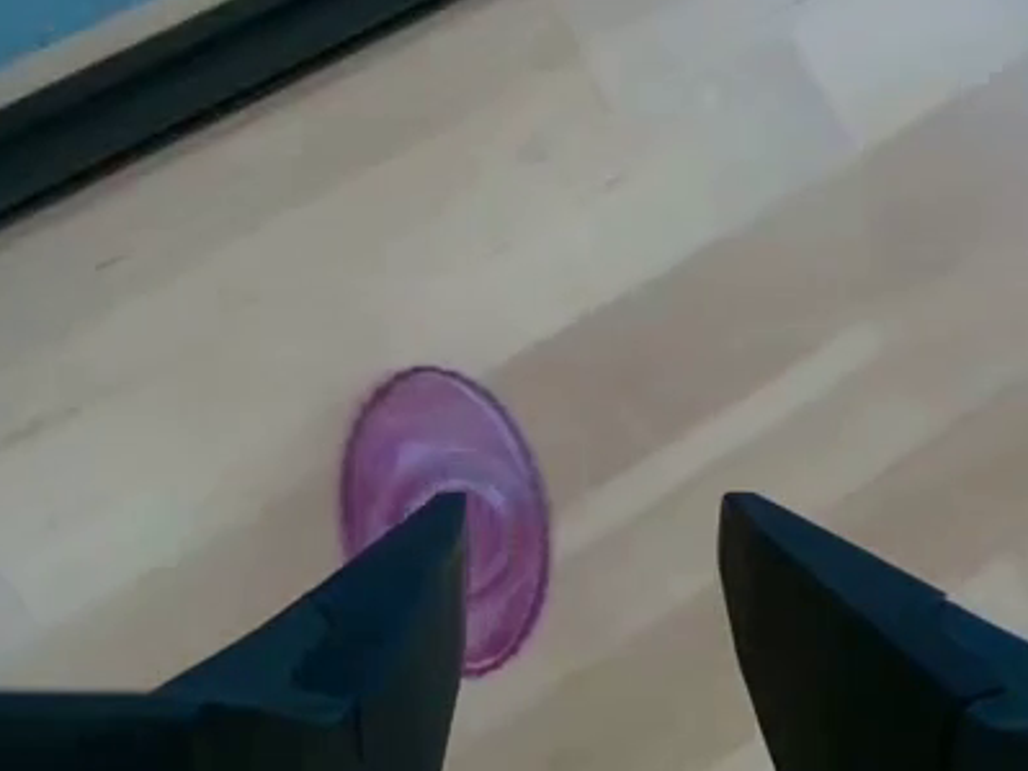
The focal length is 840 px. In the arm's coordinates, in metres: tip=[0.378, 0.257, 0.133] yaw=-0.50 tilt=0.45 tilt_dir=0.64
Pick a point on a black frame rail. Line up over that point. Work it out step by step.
Black frame rail: at (122, 101)
Spot straight below the gripper: (457, 473)
Gap right in the image ≈ -0.089 m
Gap up in the image ≈ 0.097 m
Image right, in the arm's axes = (cos(yaw), sin(yaw)) = (cos(-0.50), sin(-0.50)) = (0.878, -0.479)
Image up, in the arm's axes = (-sin(yaw), cos(yaw)) = (0.479, 0.878)
Move = gap right × image right + gap up × image up = -0.089 × (0.878, -0.479) + 0.097 × (0.479, 0.878) = (-0.032, 0.128) m
Target = tip + move = (0.378, 0.257) + (-0.032, 0.128) = (0.346, 0.385) m
Distance to move = √((-0.032)² + 0.128²) = 0.132 m
Lined up to begin with (within 0.02 m)? 0.132 ≥ 0.02, so no
